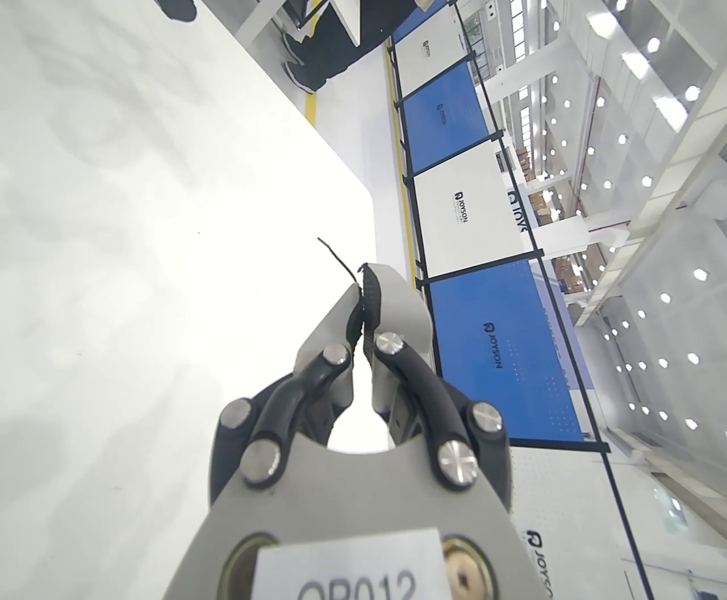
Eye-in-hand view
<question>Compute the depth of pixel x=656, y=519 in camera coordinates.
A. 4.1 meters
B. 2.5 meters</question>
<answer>A.</answer>
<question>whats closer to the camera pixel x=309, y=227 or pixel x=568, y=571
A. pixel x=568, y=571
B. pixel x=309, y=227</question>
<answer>B.</answer>
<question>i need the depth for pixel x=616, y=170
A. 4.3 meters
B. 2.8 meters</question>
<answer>A.</answer>
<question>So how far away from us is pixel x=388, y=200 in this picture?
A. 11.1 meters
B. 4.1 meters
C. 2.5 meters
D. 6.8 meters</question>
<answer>C.</answer>
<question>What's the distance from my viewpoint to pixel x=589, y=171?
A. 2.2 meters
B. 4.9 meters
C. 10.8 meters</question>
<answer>B.</answer>
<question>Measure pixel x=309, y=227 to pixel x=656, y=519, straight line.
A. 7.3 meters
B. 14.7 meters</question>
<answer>A.</answer>
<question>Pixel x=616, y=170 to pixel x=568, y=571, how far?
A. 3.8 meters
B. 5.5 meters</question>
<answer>B.</answer>
